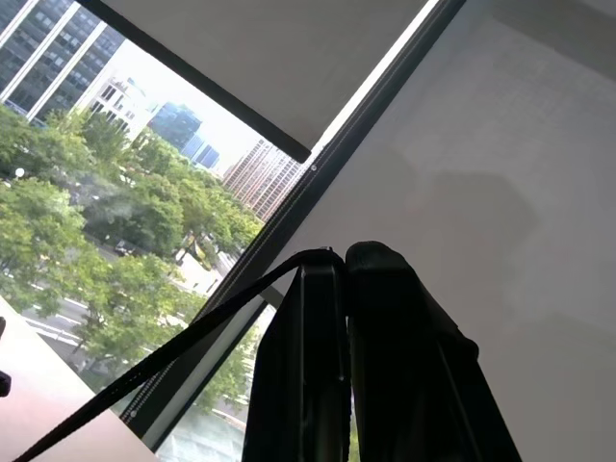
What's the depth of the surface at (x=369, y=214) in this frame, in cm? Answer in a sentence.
Seen from the camera, the surface at (x=369, y=214) lies at a depth of 64.5 centimetres.

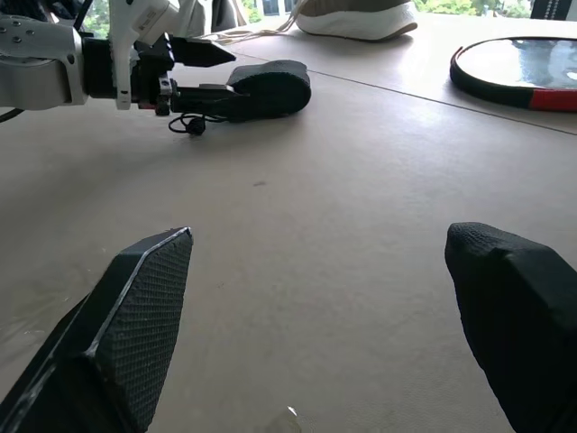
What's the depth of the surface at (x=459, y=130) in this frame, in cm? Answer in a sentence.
Seen from the camera, the surface at (x=459, y=130) lies at a depth of 29.8 centimetres.

